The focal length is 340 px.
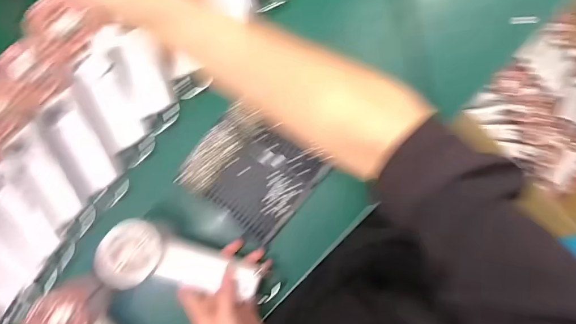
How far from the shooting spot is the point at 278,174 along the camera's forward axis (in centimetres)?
41.2

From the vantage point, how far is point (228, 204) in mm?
416

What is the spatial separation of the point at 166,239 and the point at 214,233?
54 mm

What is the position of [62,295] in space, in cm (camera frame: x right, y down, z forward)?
(-25.0, 14.8, 38.6)

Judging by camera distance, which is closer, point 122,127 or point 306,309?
point 122,127

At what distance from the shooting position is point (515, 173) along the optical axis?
0.231m

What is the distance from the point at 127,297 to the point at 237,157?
211 millimetres

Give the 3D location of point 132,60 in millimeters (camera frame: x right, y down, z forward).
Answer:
(-185, -121, 417)

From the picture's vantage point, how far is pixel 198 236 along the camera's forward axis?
0.403m

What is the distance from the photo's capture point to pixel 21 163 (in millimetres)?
403

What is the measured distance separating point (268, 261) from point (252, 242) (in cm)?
3.0

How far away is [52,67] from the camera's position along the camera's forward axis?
386 mm

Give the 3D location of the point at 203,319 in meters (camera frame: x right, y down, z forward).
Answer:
(-0.093, 0.173, 0.380)

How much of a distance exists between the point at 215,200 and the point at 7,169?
0.239 m

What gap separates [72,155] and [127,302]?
0.609 feet

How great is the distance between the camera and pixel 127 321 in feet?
1.358

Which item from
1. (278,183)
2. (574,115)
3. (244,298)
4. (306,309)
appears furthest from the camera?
(574,115)

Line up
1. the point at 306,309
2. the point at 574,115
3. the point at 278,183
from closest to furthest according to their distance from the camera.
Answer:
the point at 278,183 → the point at 306,309 → the point at 574,115

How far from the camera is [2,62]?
377 mm

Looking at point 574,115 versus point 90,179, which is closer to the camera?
point 90,179

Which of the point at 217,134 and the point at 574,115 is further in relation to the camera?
the point at 574,115

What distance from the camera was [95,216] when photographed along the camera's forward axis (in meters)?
0.433

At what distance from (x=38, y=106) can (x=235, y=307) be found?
0.314m
